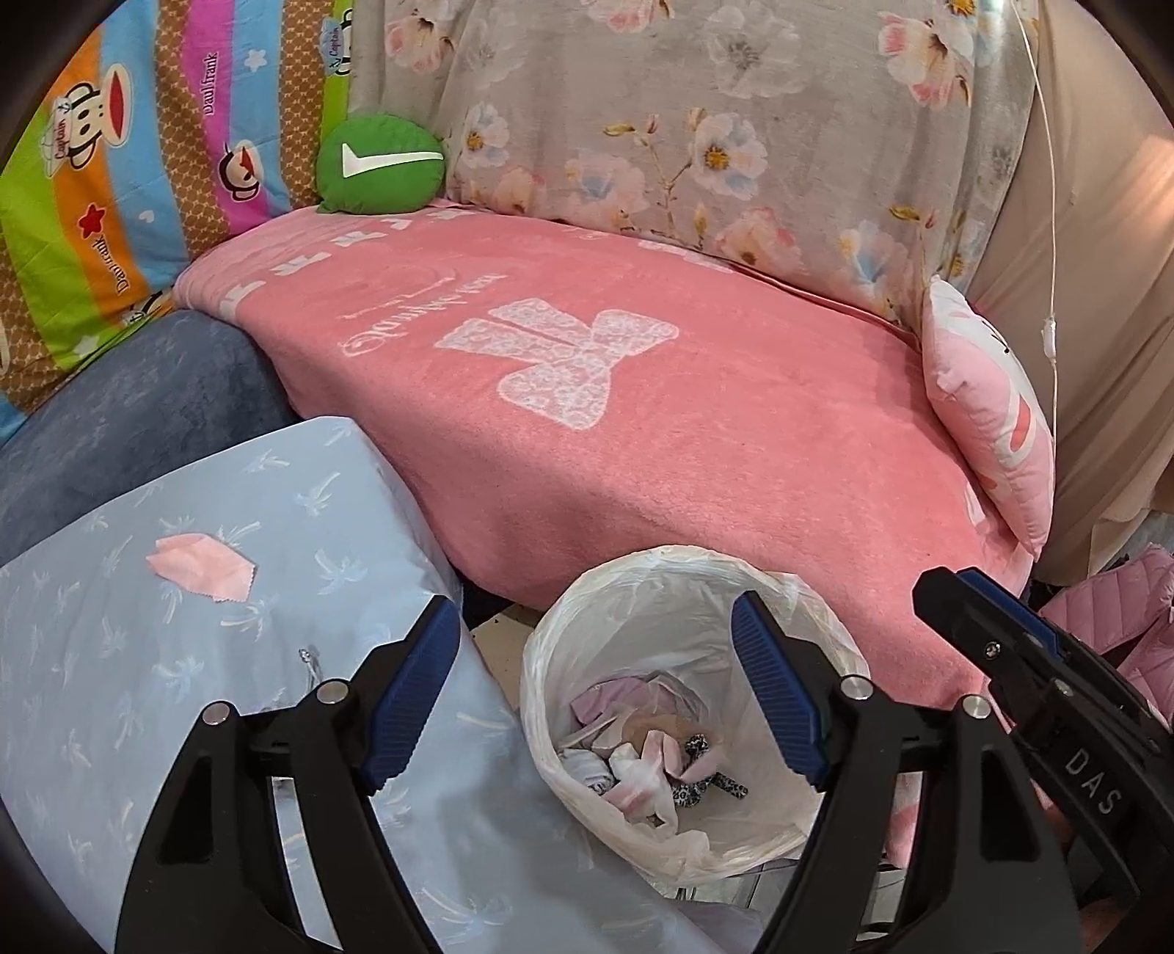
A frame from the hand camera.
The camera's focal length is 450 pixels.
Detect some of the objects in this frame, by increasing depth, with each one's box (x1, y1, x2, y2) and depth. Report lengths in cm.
1. pink cloth piece: [602, 731, 683, 831]; 34.3 cm
2. fabric scrap: [671, 734, 748, 808]; 36.6 cm
3. fabric scrap: [560, 749, 616, 795]; 36.9 cm
4. white lined trash bin: [521, 546, 869, 886]; 39.0 cm
5. fabric scrap: [623, 713, 702, 751]; 40.9 cm
6. pink blanket: [175, 208, 1029, 705]; 42.0 cm
7. pink cloth piece: [571, 677, 647, 727]; 43.5 cm
8. fabric scrap: [571, 675, 698, 727]; 44.7 cm
9. green round pillow: [317, 115, 445, 214]; 82.2 cm

